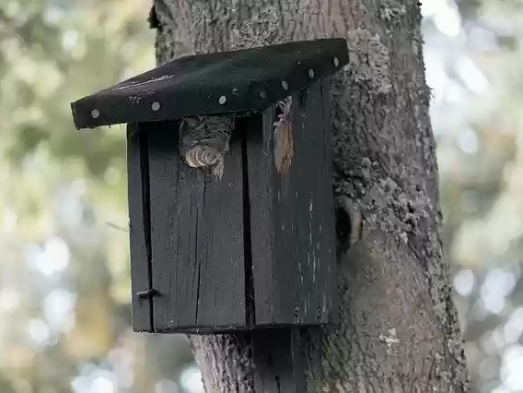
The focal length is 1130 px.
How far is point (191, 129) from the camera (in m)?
1.15
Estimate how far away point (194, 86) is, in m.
1.11
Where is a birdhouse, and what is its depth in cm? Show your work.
Position in the image: (232, 196)
Edges: (229, 53), (229, 329)
Apparent span = 329 − 53 = 276 px
True span ≈ 28.0 cm
Distance = focal length × true span ÷ apparent span = 1130 × 28.0 ÷ 276 = 114.6 cm
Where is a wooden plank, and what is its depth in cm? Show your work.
Position in the image: (293, 218)
Edges: (291, 323), (296, 94)
Apparent span = √((296 − 291)² + (323 − 94)²) = 229 px
True span ≈ 23.4 cm
Distance = focal length × true span ÷ apparent span = 1130 × 23.4 ÷ 229 = 115.5 cm
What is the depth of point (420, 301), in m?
1.26
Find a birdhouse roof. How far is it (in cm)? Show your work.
Position in the image: (212, 83)
Edges: (74, 113), (347, 55)
Apparent span = √((347 − 74)² + (113 − 55)²) = 279 px
True span ≈ 28.1 cm
Distance = focal length × true span ÷ apparent span = 1130 × 28.1 ÷ 279 = 113.8 cm
